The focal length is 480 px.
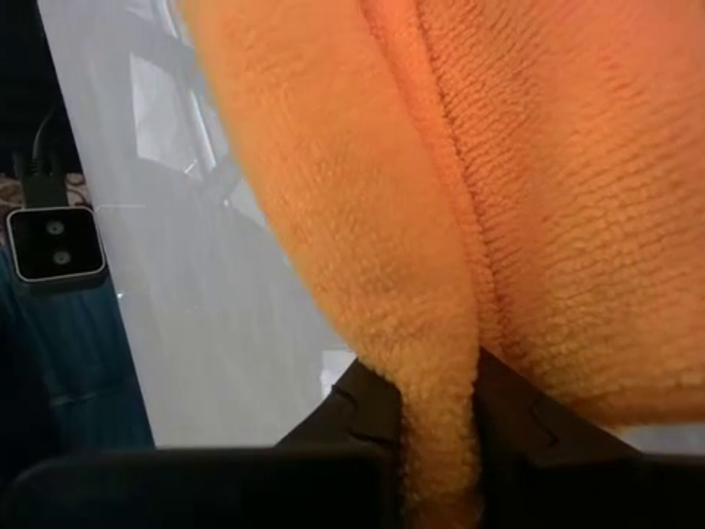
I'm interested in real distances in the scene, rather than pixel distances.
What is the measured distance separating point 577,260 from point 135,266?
0.235 metres

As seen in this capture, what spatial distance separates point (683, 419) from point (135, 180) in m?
0.242

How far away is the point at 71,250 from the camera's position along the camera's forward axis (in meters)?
0.293

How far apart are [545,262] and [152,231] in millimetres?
201

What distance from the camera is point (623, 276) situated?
7.7cm

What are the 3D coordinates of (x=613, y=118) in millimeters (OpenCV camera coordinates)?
(44, -24, 77)

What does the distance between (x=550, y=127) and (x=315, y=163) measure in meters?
0.043

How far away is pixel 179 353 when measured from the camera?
0.234m

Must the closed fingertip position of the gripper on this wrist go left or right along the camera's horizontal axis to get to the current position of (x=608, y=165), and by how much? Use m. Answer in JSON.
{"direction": "right", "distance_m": 0.025}

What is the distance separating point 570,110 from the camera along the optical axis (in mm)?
82

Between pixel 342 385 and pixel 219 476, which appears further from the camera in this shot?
pixel 342 385

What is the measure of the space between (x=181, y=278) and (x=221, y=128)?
0.251 ft

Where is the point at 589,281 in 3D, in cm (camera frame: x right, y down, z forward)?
(4.1, 0.3, 8.0)

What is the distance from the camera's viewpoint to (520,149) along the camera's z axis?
3.50 inches

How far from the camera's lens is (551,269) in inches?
3.34

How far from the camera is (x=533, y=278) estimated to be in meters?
0.088

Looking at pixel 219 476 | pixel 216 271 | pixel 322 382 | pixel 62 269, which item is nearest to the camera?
pixel 219 476

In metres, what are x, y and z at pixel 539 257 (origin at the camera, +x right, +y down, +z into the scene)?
(0.035, -0.001, 0.086)

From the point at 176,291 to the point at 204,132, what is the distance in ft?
0.254

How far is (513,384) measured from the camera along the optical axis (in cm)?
7.6

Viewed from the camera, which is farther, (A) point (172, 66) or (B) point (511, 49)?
(A) point (172, 66)

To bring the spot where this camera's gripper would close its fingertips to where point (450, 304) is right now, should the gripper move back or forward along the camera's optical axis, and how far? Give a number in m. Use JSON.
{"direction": "back", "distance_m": 0.026}

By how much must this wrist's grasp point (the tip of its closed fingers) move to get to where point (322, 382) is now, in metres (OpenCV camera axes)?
(-0.027, 0.019, 0.047)

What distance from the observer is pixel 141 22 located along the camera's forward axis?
21.4 centimetres

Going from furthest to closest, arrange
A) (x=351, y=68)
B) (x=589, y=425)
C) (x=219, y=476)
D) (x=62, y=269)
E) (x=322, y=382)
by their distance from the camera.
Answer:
1. (x=62, y=269)
2. (x=322, y=382)
3. (x=351, y=68)
4. (x=589, y=425)
5. (x=219, y=476)

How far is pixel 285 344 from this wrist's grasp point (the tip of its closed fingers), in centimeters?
7.2

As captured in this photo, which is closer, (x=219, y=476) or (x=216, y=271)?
(x=219, y=476)
